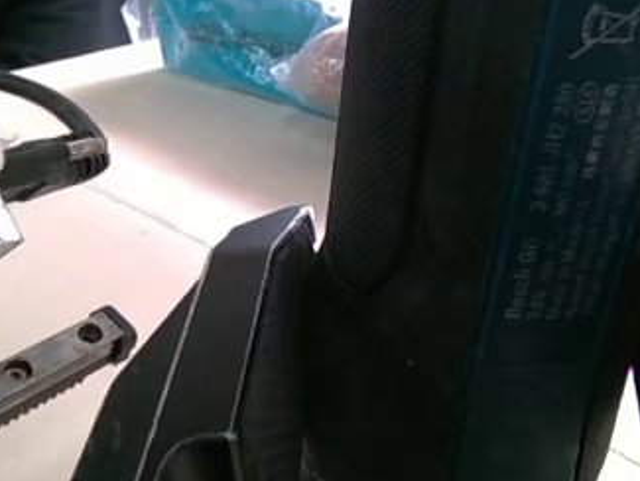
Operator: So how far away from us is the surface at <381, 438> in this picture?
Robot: 0.081 metres
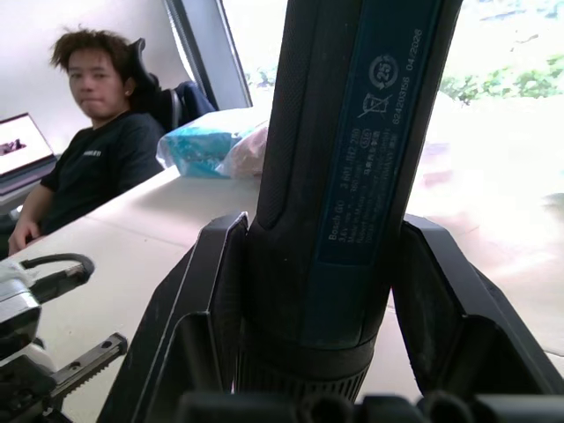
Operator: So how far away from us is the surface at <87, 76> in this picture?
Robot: 1.083 metres
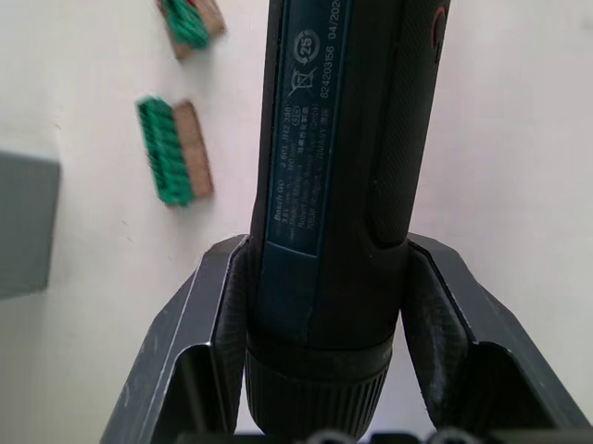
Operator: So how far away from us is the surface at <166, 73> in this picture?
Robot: 0.171 metres
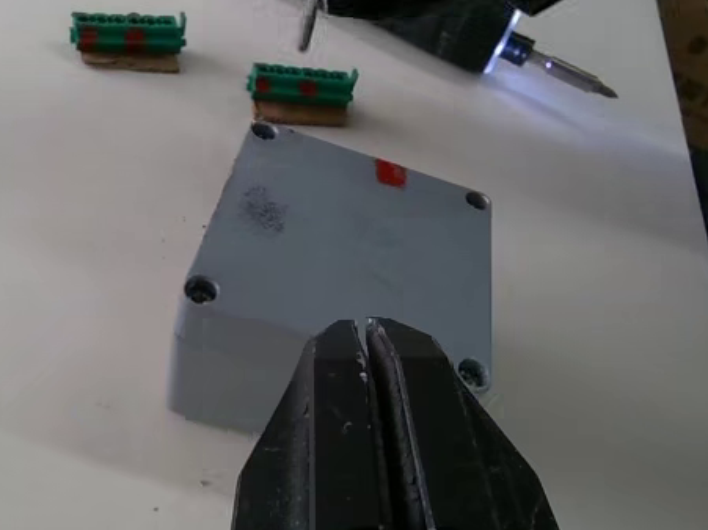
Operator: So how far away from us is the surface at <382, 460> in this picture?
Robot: 0.064 metres
